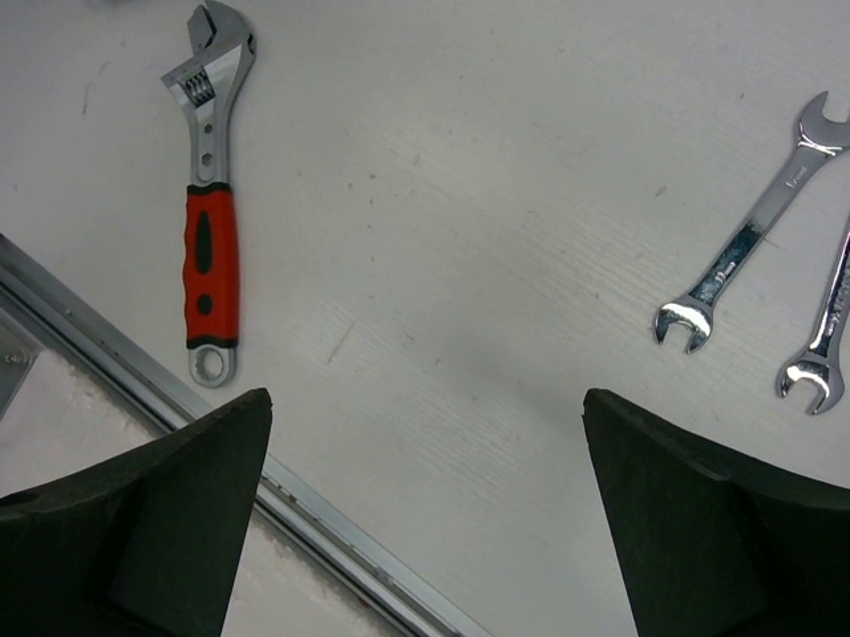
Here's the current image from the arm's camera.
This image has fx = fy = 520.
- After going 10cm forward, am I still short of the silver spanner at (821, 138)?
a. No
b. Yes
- b. Yes
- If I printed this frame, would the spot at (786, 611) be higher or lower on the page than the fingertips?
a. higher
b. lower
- b. lower
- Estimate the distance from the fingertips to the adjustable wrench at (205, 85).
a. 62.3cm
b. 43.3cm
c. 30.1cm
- c. 30.1cm
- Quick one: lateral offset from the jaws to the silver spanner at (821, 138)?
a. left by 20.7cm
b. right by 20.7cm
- b. right by 20.7cm
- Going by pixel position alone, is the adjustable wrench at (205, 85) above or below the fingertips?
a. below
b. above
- b. above
